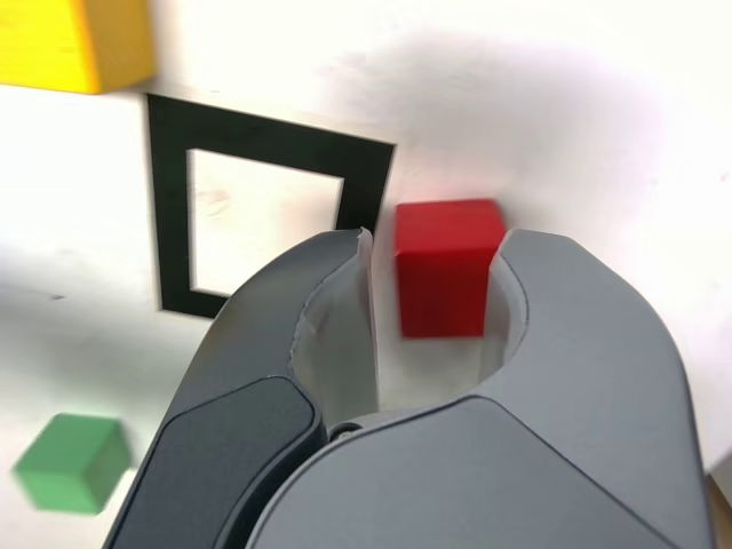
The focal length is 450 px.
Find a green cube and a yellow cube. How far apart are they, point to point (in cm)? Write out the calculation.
Green cube: pixel (70, 471), depth ≈ 24.5 cm
Yellow cube: pixel (85, 46), depth ≈ 12.2 cm
Offset in the image plane ≈ 19.2 cm
Depth offset = 24.5 − 12.2 = 12.3 cm
Straight-line distance = √(offset in the image plane² + depth offset²) = √(19.2² + 12.3²) = 22.8 cm
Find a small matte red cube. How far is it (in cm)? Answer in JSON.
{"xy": [446, 240], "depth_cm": 14.3}
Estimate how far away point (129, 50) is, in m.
0.14
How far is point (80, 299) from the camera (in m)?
0.22
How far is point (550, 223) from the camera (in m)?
0.18
